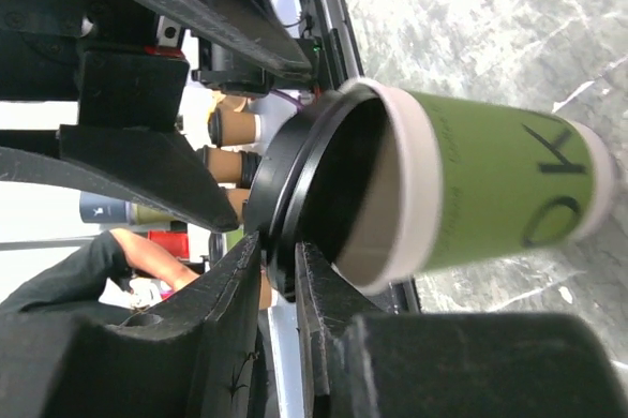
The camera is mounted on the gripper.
Distance from the end of the fingers to the green paper cup @ (476, 180), please. I need it in mm. -> 70
